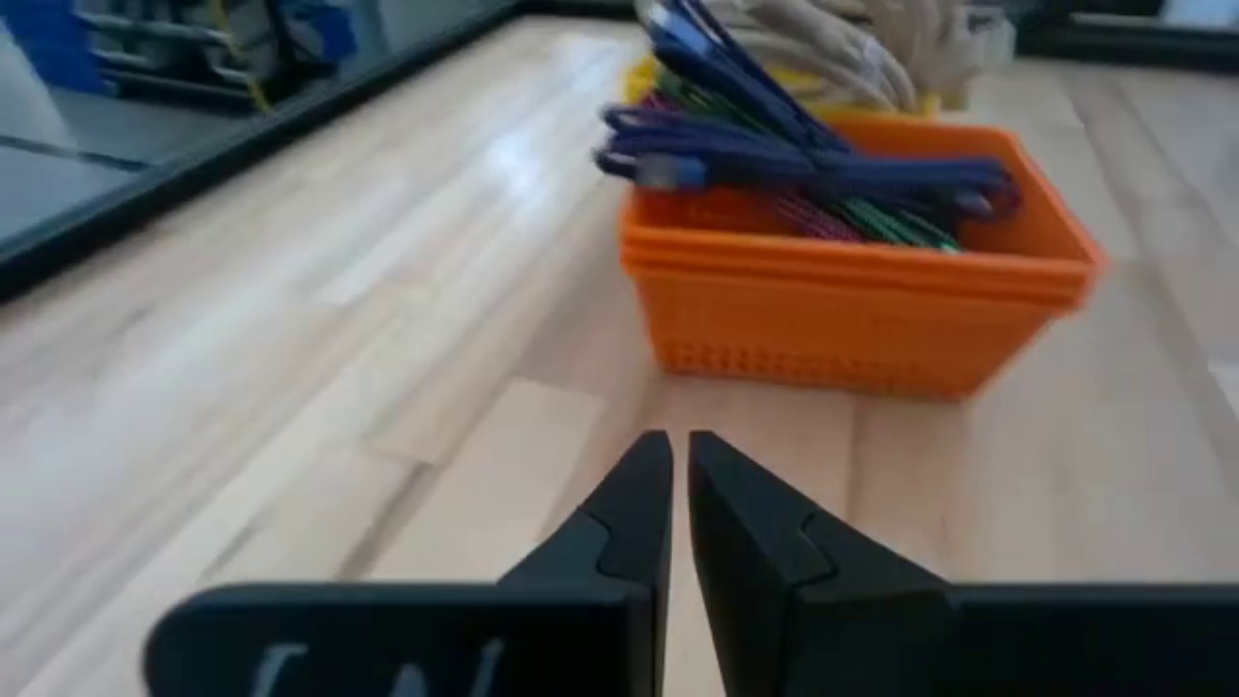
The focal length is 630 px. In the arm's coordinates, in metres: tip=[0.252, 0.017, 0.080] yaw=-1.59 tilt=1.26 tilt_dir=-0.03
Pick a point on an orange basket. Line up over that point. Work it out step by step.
Orange basket: at (872, 318)
Spot straight below the gripper: below the image
Gap right in the image ≈ 0.076 m
Gap up in the image ≈ 0.103 m
Image right, in the arm's axes = (cos(yaw), sin(yaw)) = (cos(-1.59), sin(-1.59)) = (-0.019, -1.000)
Image up, in the arm's axes = (-sin(yaw), cos(yaw)) = (1.000, -0.019)
Move = gap right * image right + gap up * image up = 0.076 * (-0.019, -1.000) + 0.103 * (1.000, -0.019) = (0.102, -0.078) m
Goal = tip + move = (0.252, 0.017) + (0.102, -0.078) = (0.354, -0.061) m
Distance to move = sqrt(0.102^2 + (-0.078)^2) = 0.128 m
Lined up before moving (within 0.02 m)? 0.128 >= 0.02, so no
